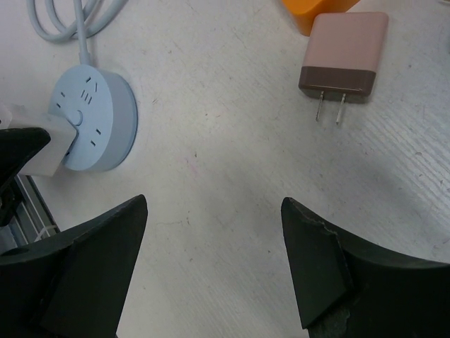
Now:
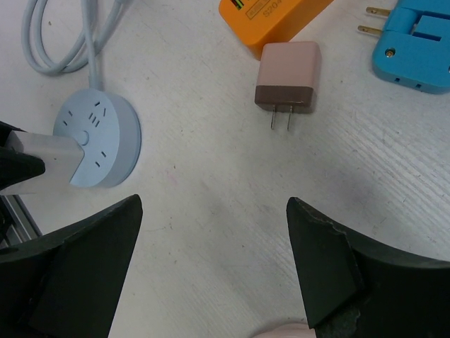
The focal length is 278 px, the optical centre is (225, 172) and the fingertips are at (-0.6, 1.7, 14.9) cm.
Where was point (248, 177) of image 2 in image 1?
[281, 174]
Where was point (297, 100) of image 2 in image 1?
[353, 86]
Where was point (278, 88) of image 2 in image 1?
[331, 70]
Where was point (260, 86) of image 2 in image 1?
[306, 67]
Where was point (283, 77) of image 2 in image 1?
[338, 57]
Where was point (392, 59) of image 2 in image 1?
out of view
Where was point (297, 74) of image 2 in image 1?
[356, 55]
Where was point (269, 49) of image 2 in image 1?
[323, 22]
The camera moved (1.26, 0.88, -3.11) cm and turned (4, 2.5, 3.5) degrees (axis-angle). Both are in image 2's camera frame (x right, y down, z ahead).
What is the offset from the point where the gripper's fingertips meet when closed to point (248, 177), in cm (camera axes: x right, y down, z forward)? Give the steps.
Same point in image 1: (281, 174)
Lens distortion: small
Without the rotation = (281, 174) rotated by (-4, -2.5, -3.5) degrees = (269, 190)
Shift in x = 269 − 248 = 21 px
Pixels from centre = 269 − 225 = 44 px
Depth = (focal length × move right − pixels from centre × move ahead) / shift = (278 × 1.26 − 44 × (-3.11)) / 21 = (350.28 − (-136.84)) / 21 = 487.12 / 21 = 23.2 cm
Right of the camera = (x − centre x) × depth / focal length = (248 − 225) × 23.2 / 278 = 1.9 cm
Down from the camera = (y − centre y) × depth / focal length = (177 − 172) × 23.2 / 278 = 0.4 cm
Offset = (right, down, depth) − fingertips = (1.9, 0.4, 23.2) − (-0.6, 1.7, 14.9) = (2.5, -1.3, 8.3) cm
Would the fingertips close on that exact spot? no
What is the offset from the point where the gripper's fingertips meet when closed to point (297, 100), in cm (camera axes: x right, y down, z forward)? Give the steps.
Same point in image 1: (353, 86)
Lens distortion: small
Without the rotation = (353, 86) rotated by (-4, -2.5, -3.5) degrees = (332, 101)
Shift in x = 332 − 297 = 35 px
Pixels from centre = 332 − 225 = 107 px
Depth = (focal length × move right − pixels from centre × move ahead) / shift = (278 × 1.26 − 107 × (-3.11)) / 35 = (350.28 − (-332.77)) / 35 = 683.05 / 35 = 19.5 cm
Right of the camera = (x − centre x) × depth / focal length = (297 − 225) × 19.5 / 278 = 5.1 cm
Down from the camera = (y − centre y) × depth / focal length = (100 − 172) × 19.5 / 278 = -5.1 cm
Offset = (right, down, depth) − fingertips = (5.1, -5.1, 19.5) − (-0.6, 1.7, 14.9) = (5.7, -6.8, 4.6) cm
Would the fingertips close on that exact spot? no
